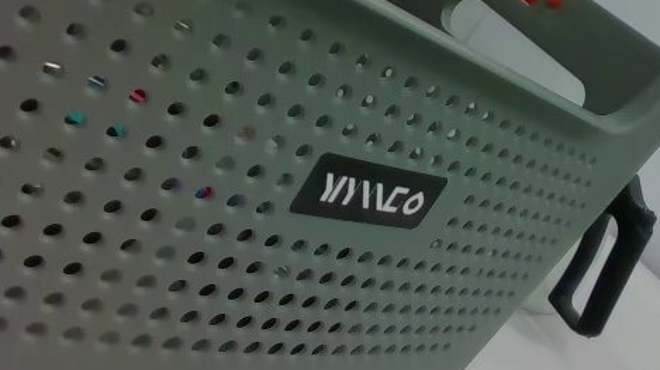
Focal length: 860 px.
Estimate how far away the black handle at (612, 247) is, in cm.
54.8
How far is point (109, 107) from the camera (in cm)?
19.4
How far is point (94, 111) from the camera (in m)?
0.193
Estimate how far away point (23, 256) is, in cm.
20.6
